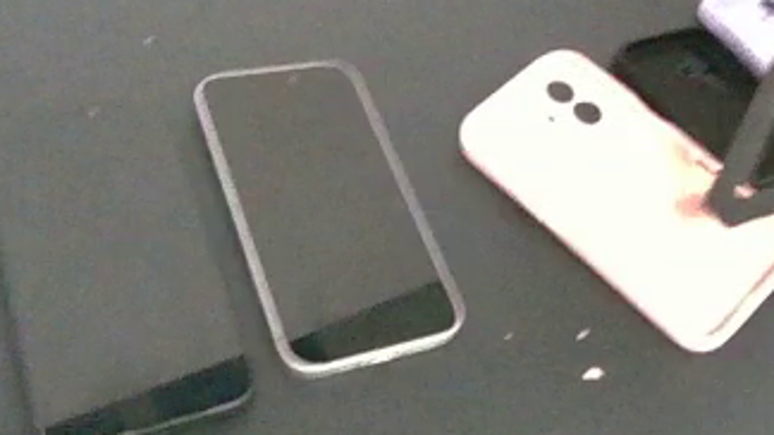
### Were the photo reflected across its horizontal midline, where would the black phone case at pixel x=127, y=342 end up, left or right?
Left

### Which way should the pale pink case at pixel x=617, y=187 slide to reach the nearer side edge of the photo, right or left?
Right

